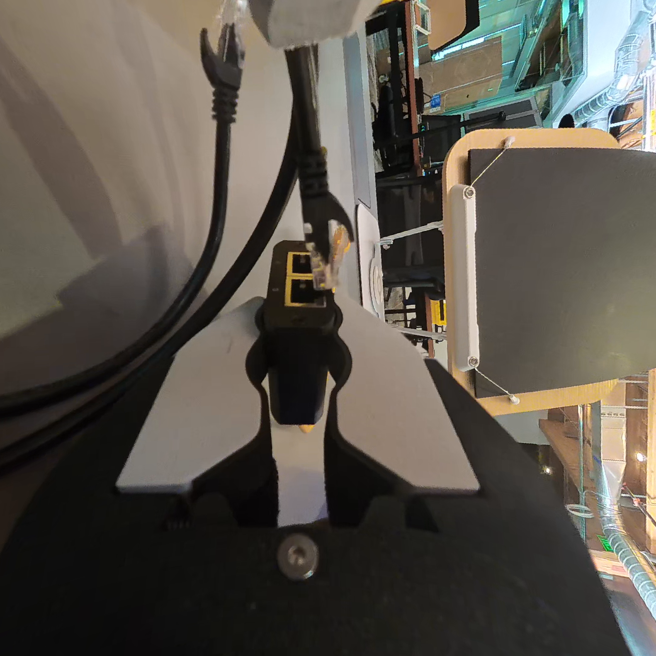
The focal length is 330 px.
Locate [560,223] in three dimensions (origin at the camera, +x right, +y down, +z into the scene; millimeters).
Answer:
(275, -126, 426)

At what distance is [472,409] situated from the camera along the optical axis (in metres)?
0.08

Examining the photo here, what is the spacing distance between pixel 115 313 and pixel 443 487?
11.0 cm

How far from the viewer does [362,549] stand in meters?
0.05

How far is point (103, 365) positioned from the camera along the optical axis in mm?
100

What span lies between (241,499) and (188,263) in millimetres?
106

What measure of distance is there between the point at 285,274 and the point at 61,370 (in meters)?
0.07

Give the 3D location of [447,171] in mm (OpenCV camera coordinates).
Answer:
(133, -180, 394)

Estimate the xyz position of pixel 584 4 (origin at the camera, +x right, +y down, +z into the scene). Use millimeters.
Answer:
(2936, -3762, 4121)

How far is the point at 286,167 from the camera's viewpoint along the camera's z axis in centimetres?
9.7

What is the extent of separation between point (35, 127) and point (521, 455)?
147mm

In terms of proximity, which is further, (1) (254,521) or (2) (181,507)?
(1) (254,521)

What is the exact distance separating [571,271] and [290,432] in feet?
1.34

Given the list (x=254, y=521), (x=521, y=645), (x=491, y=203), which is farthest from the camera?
(x=491, y=203)

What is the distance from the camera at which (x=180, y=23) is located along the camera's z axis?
5.62 inches

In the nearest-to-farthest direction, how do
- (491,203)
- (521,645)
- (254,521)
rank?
1. (521,645)
2. (254,521)
3. (491,203)

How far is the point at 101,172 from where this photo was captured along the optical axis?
0.10 meters

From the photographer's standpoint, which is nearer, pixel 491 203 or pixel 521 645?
pixel 521 645

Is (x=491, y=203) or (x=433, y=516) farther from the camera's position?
(x=491, y=203)

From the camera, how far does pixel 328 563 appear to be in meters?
0.05

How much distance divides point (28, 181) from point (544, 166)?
1.603 ft

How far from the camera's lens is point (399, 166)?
235.1 cm

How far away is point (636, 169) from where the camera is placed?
460 mm
